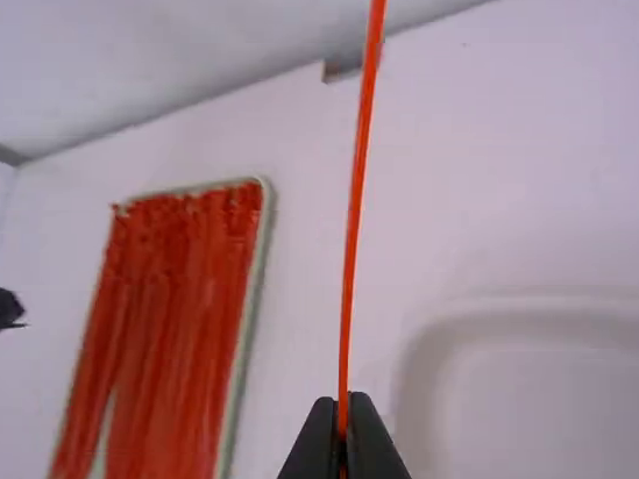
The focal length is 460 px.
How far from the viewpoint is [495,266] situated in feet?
0.96

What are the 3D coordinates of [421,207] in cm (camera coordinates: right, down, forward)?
(7.7, -2.4, 34.0)

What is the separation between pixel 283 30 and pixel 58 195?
47.9 cm

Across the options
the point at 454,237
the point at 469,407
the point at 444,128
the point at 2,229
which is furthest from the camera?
the point at 2,229

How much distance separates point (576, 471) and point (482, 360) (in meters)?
0.07

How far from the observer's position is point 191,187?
51.4 cm

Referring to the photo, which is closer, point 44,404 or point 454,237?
point 454,237

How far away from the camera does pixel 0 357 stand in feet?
2.21

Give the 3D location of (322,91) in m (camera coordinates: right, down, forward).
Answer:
(0.004, -0.143, 0.445)

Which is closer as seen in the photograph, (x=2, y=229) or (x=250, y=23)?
(x=250, y=23)

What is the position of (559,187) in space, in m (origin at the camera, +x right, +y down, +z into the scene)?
(0.154, -0.033, 0.285)

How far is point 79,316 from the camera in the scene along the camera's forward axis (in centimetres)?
58.0

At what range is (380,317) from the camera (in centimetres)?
33.2

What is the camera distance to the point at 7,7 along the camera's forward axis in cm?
49.8

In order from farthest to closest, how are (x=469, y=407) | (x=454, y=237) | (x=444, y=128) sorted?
(x=444, y=128)
(x=454, y=237)
(x=469, y=407)

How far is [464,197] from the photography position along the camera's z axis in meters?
0.32

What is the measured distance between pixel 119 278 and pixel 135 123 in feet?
0.85

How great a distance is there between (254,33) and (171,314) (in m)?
0.30

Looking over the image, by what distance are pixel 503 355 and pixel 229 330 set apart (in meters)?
0.23

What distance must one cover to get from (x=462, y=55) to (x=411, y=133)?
73mm

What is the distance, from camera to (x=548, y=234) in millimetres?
280

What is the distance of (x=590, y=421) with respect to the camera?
0.23m

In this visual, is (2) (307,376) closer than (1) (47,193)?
Yes
